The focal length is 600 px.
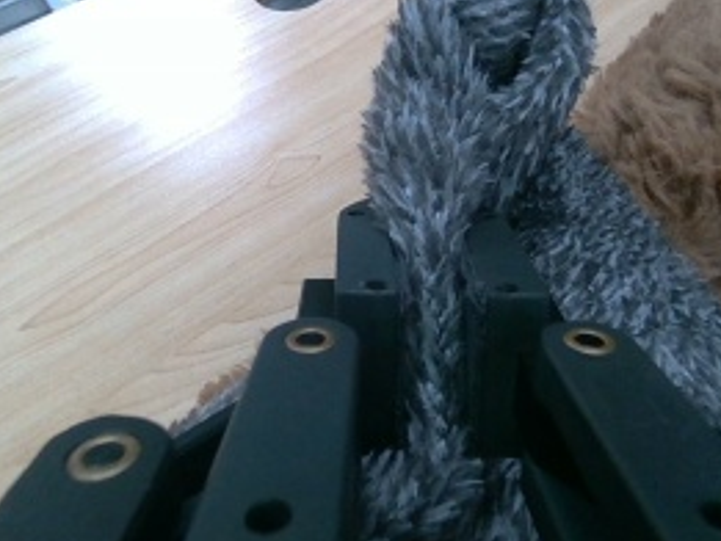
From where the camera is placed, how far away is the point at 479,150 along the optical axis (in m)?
0.111

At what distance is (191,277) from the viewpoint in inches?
10.70

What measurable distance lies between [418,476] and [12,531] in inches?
2.01

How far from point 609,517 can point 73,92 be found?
36.6cm

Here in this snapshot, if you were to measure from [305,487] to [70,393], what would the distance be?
0.736 ft

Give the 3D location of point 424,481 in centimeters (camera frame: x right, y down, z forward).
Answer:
(0.9, 3.0, 8.5)

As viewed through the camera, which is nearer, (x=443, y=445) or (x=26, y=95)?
(x=443, y=445)

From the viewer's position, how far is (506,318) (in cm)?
8.4

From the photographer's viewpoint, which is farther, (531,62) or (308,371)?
(531,62)

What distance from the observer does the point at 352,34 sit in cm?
35.6

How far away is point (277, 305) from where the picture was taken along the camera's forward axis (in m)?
0.261

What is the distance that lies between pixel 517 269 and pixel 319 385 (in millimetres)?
38

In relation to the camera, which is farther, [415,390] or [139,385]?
[139,385]

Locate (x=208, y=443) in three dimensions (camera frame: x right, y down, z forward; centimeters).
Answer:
(-1.8, 2.1, 7.4)

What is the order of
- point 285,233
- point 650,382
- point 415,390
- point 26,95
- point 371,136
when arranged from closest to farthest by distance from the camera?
point 650,382, point 415,390, point 371,136, point 285,233, point 26,95

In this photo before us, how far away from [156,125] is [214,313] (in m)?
0.126

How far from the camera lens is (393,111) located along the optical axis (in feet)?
0.364

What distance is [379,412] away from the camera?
88mm

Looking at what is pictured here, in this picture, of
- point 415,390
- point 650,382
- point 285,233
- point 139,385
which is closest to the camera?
point 650,382

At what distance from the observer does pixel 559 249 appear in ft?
0.441

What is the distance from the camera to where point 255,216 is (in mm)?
288

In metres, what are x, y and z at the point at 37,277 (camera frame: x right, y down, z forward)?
(-0.148, 0.003, 0.278)

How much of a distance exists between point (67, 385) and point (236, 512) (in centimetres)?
22.6
